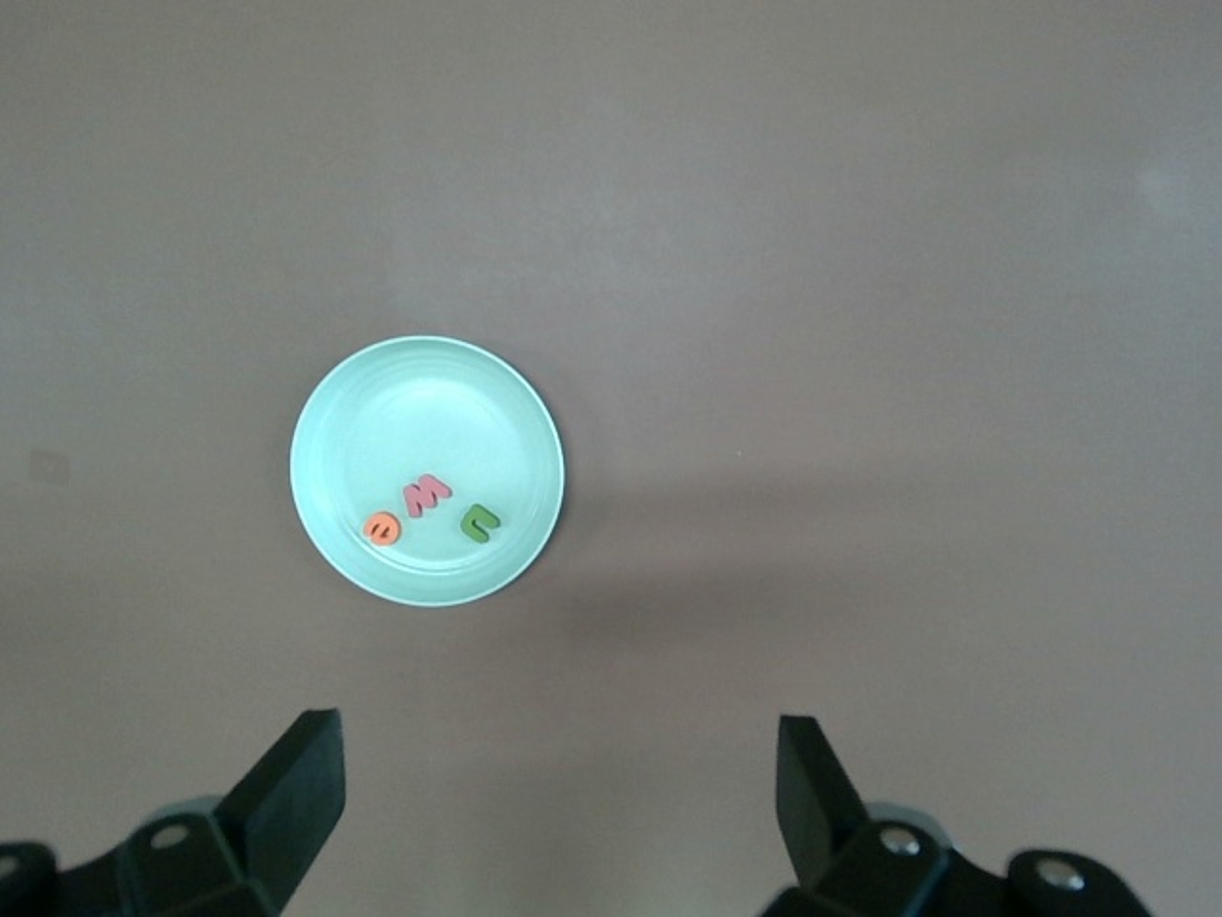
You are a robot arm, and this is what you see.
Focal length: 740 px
Planning a pinch grasp on the blue plate: how wide is it? Answer: about 197 mm
depth of the blue plate Answer: about 554 mm
